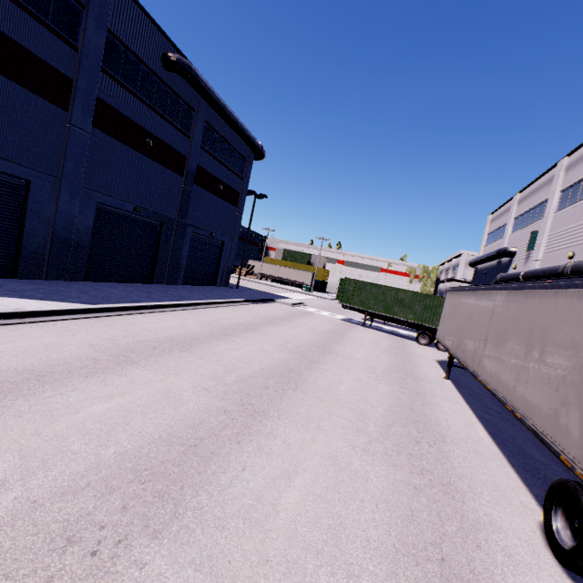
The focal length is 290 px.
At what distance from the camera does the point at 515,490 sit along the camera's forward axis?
17.9 feet

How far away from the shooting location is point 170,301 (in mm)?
15570

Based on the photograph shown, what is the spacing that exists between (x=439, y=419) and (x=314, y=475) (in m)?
5.04

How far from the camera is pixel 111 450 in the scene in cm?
429

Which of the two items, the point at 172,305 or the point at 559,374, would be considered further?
the point at 172,305

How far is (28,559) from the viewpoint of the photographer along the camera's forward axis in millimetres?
2707

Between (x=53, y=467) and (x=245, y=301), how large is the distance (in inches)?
743

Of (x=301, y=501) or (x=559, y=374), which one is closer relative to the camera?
(x=301, y=501)

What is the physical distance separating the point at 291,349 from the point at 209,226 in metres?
17.0

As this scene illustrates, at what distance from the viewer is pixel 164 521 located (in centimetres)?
337

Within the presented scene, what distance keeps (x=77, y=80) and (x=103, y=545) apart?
17997 mm

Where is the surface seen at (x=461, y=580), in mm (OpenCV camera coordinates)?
(1993, 3393, 3420)

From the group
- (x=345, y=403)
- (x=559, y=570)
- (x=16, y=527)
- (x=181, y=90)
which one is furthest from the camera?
(x=181, y=90)

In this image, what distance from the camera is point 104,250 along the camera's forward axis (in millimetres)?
17062

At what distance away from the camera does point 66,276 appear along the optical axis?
585 inches

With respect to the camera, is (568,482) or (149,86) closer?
(568,482)

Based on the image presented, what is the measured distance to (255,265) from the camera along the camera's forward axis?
65.2 metres

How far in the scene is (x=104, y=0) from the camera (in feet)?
45.0

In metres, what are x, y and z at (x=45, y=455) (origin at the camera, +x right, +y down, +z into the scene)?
(-3.34, 2.22, 3.95)

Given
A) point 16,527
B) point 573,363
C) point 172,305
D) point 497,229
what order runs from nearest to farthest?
point 16,527 → point 573,363 → point 172,305 → point 497,229

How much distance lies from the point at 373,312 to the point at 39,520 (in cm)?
2207

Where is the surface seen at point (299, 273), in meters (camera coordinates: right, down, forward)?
(1.65, -3.78, 62.03)

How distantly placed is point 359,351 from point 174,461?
11327mm
